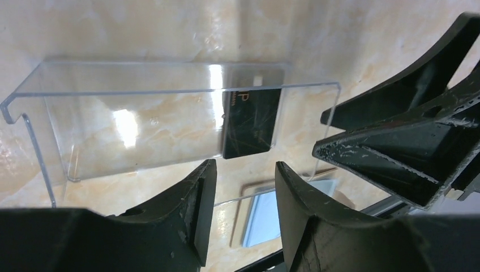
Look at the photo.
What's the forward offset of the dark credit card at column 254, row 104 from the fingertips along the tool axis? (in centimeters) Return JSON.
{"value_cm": 9.2}

